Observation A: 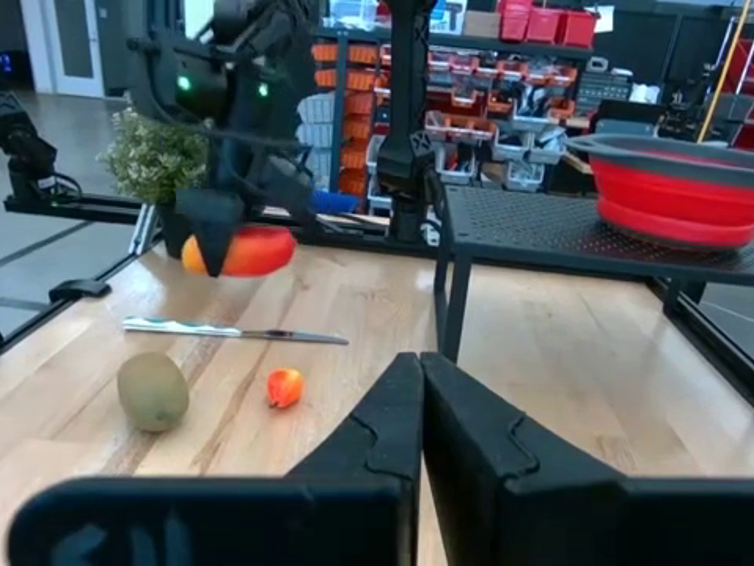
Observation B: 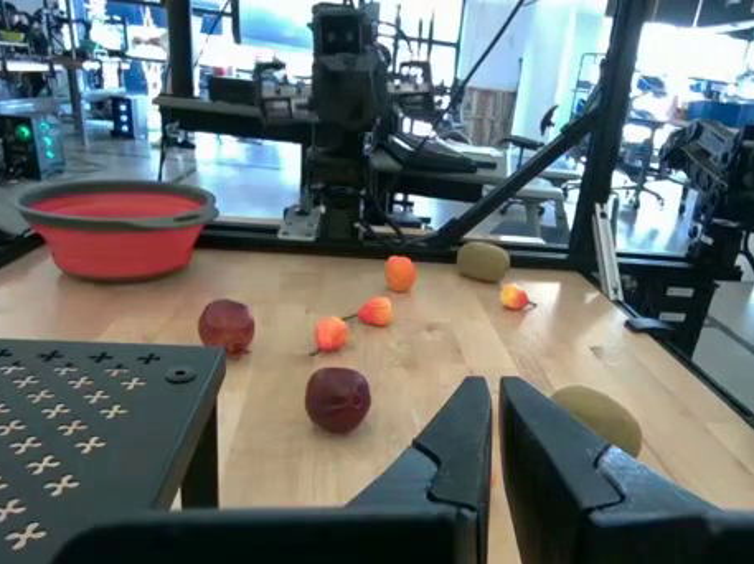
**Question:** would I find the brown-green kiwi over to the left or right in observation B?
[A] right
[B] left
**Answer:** A

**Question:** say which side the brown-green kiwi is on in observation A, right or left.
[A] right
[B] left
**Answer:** B

